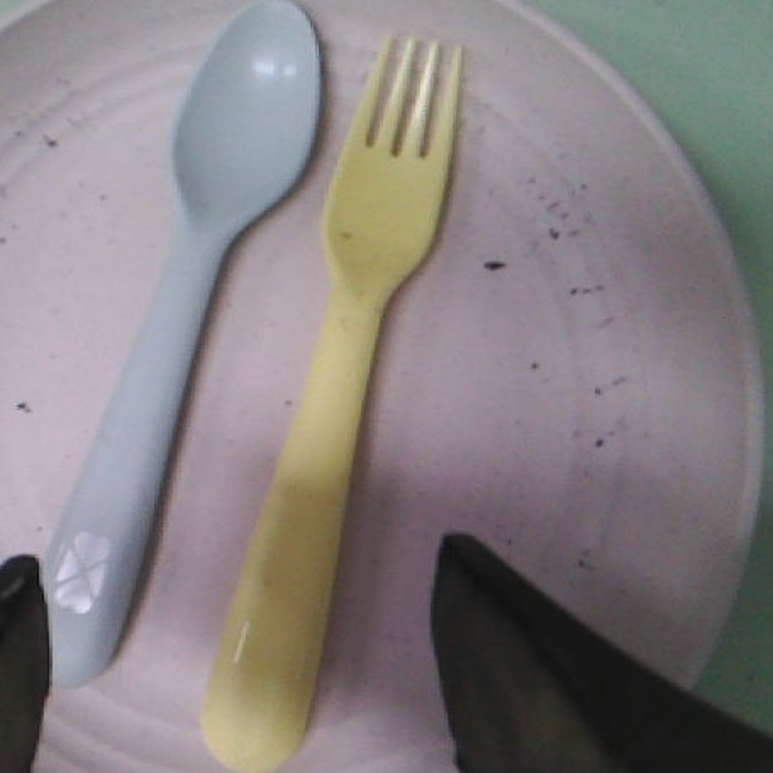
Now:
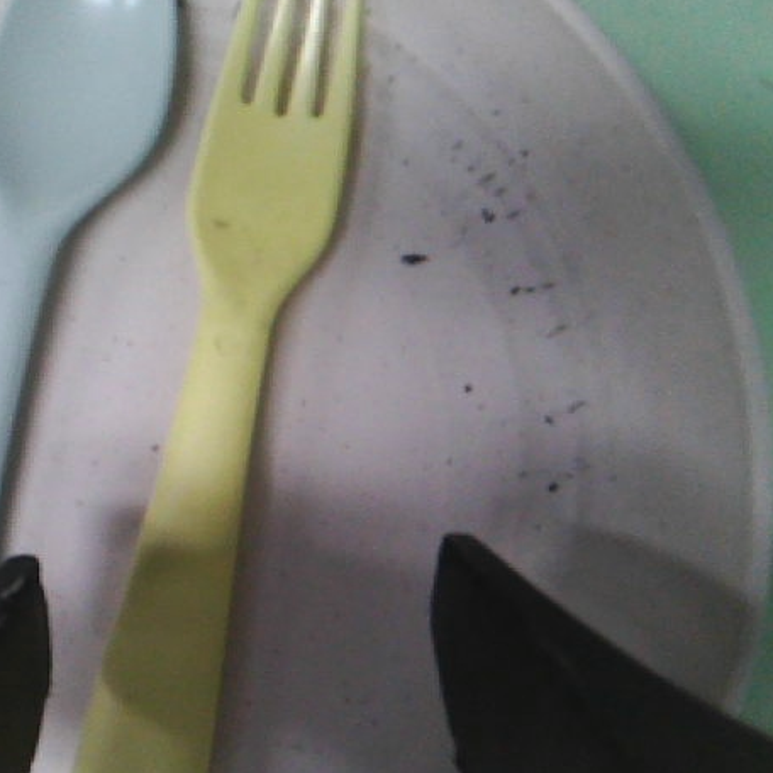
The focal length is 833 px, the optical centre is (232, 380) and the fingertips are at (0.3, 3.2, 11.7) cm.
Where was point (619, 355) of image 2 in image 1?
[652, 340]
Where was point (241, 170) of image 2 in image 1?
[364, 196]
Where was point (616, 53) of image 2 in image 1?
[652, 113]
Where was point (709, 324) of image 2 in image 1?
[720, 315]
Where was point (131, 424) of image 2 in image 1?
[271, 384]
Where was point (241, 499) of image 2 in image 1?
[354, 443]
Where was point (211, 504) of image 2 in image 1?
[330, 444]
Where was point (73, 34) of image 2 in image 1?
[244, 93]
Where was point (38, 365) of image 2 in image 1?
[205, 338]
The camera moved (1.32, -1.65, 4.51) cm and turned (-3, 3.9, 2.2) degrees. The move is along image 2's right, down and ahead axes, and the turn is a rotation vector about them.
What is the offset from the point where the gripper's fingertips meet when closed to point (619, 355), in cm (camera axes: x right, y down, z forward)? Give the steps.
Same point in image 1: (652, 340)
Lens distortion: small
With the camera's turn undone = (652, 340) rotated by (3, -3.9, -2.2) degrees = (582, 283)
Disparity in y = 283 - 355 = -72 px
Pixels from centre = 283 - 380 = -97 px
Depth = (focal length * move down - pixels from centre * move ahead) / disparity = (833 * (-1.65) - (-97) * 4.51) / (-72) = (-1374.45 - (-437.47)) / (-72) = -936.98 / (-72) = 13.0 cm
Right of the camera = (x - centre x) * depth / focal length = (619 - 232) * 13.0 / 833 = 6.0 cm
Down from the camera = (y - centre y) * depth / focal length = (355 - 380) * 13.0 / 833 = -0.4 cm
Offset = (right, down, depth) - fingertips = (6.0, -0.4, 13.0) - (0.3, 3.2, 11.7) = (5.7, -3.6, 1.3) cm
Would the fingertips close on that exact spot? no
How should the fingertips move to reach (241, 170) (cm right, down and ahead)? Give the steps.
Same point in image 1: (364, 196)
Lens distortion: small
With the camera's turn undone = (364, 196) rotated by (3, -3.9, -2.2) degrees = (300, 147)
Disparity in x = 300 - 241 = 59 px
Pixels from centre = 300 - 232 = 68 px
Depth = (focal length * move right - pixels from centre * move ahead) / disparity = (833 * 1.32 - 68 * 4.51) / 59 = (1099.56 - 306.68) / 59 = 792.88 / 59 = 13.4 cm
Right of the camera = (x - centre x) * depth / focal length = (241 - 232) * 13.4 / 833 = 0.1 cm
Down from the camera = (y - centre y) * depth / focal length = (170 - 380) * 13.4 / 833 = -3.4 cm
Offset = (right, down, depth) - fingertips = (0.1, -3.4, 13.4) - (0.3, 3.2, 11.7) = (-0.2, -6.6, 1.7) cm
Would the fingertips close on that exact spot? no
